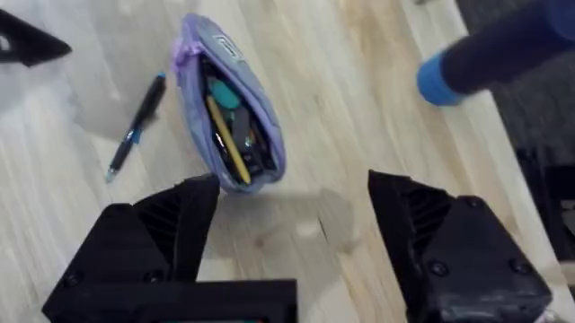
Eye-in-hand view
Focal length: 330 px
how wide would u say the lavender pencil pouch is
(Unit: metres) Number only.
0.083
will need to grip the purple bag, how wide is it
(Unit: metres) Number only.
0.083
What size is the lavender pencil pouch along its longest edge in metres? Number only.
0.198
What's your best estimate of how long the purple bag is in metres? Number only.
0.203
